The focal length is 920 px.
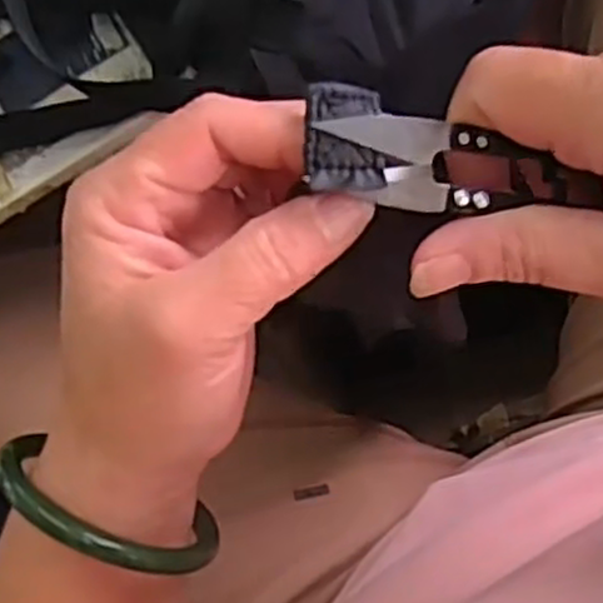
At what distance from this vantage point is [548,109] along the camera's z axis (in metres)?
0.21

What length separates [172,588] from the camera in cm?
29.3

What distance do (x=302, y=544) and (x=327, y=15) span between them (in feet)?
0.96

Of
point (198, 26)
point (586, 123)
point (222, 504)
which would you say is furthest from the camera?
point (222, 504)

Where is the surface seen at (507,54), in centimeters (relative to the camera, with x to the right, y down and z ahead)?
(4.9, -5.9, 21.5)

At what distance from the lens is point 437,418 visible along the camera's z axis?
85.9cm

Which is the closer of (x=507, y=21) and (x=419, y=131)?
(x=419, y=131)

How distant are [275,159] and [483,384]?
64.6 centimetres

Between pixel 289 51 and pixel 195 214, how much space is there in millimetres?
207

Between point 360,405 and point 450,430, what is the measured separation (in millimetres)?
88

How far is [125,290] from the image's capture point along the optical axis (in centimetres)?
23.4

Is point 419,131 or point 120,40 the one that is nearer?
point 419,131

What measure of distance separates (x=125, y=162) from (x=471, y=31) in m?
0.27

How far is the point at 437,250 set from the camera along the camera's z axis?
229 millimetres

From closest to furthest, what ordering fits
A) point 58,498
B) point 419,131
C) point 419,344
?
point 419,131
point 58,498
point 419,344

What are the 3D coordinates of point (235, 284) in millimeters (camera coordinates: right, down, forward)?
(-16, -4, 226)

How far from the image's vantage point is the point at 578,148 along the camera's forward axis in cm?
21.1

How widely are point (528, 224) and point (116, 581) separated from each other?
15.5 centimetres

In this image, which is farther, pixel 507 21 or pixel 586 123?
pixel 507 21

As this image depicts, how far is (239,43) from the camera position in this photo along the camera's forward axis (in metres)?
0.43

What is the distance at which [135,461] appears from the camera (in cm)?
24.6

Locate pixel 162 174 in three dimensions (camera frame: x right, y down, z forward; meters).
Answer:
(-0.036, -0.033, 0.236)

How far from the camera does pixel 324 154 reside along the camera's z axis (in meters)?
0.23
